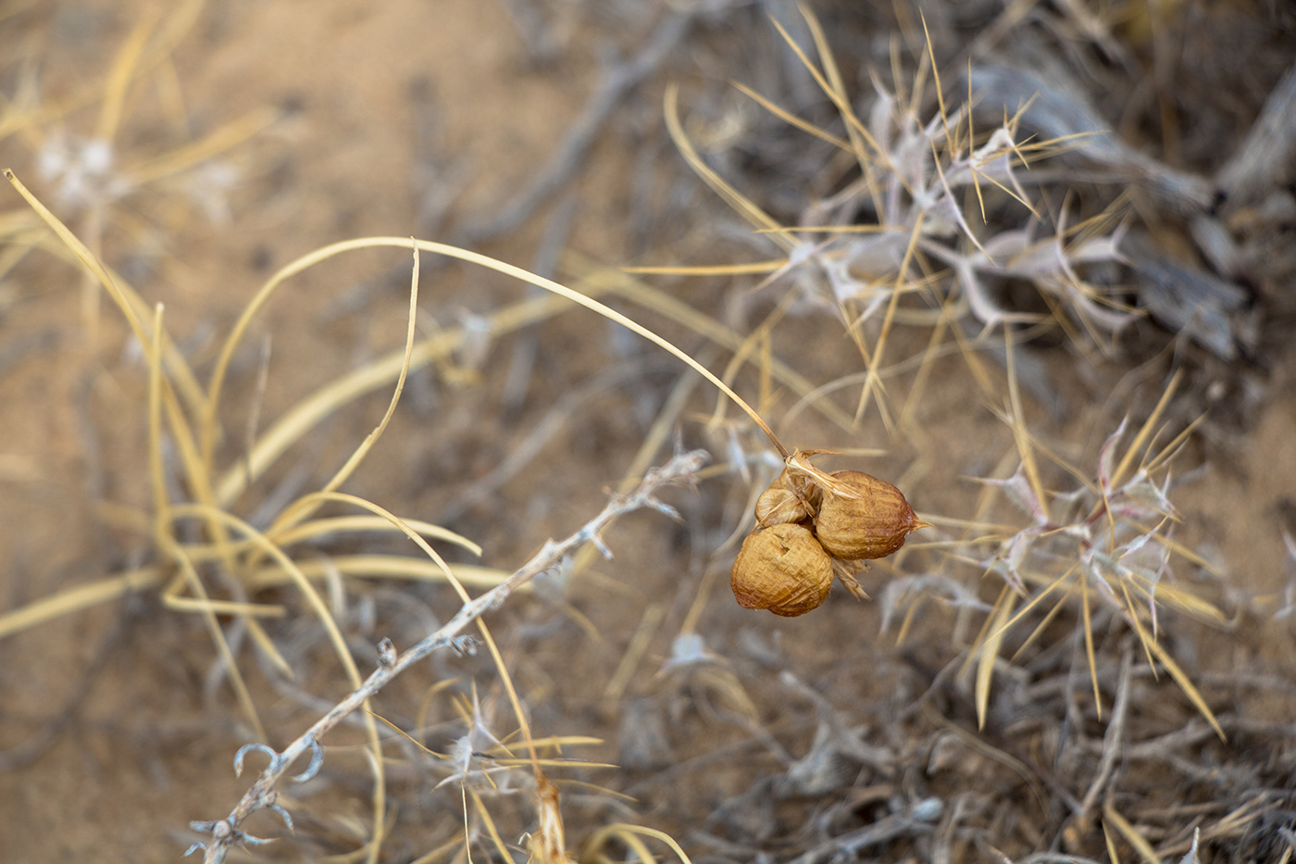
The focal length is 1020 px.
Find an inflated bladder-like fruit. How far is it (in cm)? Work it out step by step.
Location: (864, 517)
Edges: (819, 508), (926, 527)
Apparent span = sqrt((926 - 819)^2 + (527 - 508)^2) = 109 px
True span: about 1.4 cm
Distance from the camera = focal length * true span / apparent span = 1020 * 1.4 / 109 = 13.1 cm
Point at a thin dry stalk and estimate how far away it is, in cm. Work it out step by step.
Location: (423, 649)
Edges: (193, 847), (703, 450)
Apparent span = sqrt((703 - 193)^2 + (847 - 450)^2) = 646 px
True span: about 8.4 cm
Distance from the camera = focal length * true span / apparent span = 1020 * 8.4 / 646 = 13.3 cm
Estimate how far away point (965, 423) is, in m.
0.200
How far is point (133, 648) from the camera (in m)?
0.196
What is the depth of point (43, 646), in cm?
19.6
